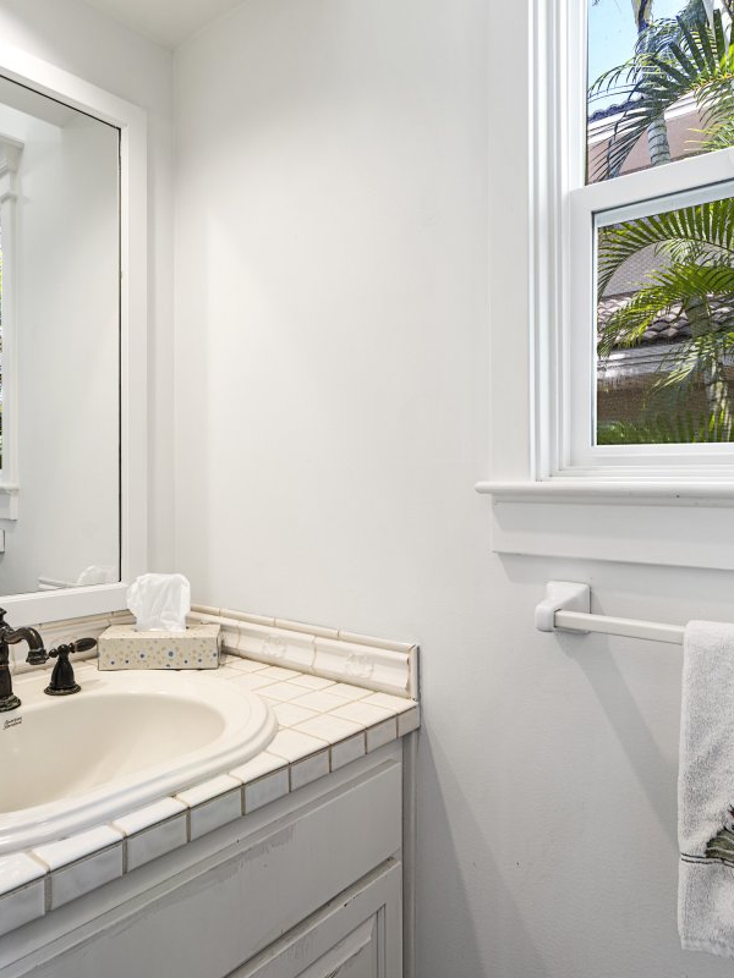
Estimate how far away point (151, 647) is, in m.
1.419
